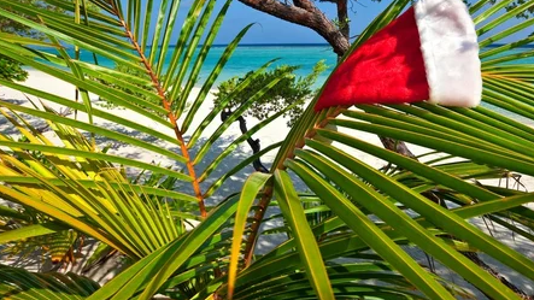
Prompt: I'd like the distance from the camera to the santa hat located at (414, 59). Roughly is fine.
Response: about 100 centimetres

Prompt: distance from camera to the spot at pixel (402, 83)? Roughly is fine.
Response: about 99 centimetres

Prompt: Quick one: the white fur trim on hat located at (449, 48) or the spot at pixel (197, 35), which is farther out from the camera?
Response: the spot at pixel (197, 35)

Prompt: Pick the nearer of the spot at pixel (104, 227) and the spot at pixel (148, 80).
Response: the spot at pixel (104, 227)

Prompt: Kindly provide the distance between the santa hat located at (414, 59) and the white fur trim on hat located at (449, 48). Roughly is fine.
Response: about 8 centimetres

